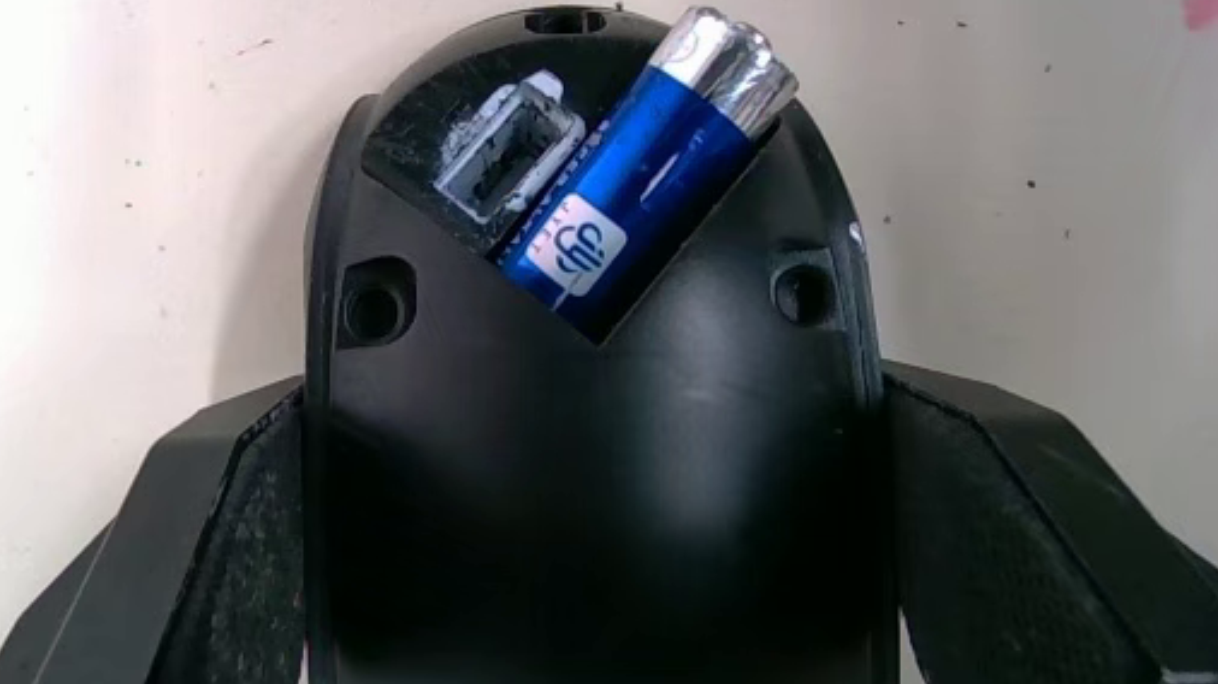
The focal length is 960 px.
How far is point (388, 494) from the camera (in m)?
0.08
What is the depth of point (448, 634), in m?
0.08
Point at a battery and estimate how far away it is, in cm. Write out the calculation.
Position in the image: (653, 157)
Edge pixels: (549, 305), (757, 34)
Size in the image = √((757 - 549)² + (305 - 34)²) = 342 px
Real size ≈ 3.1 cm
Depth = focal length · real size / size in the image = 960 · 3.1 / 342 = 8.7 cm
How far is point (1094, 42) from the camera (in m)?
0.12
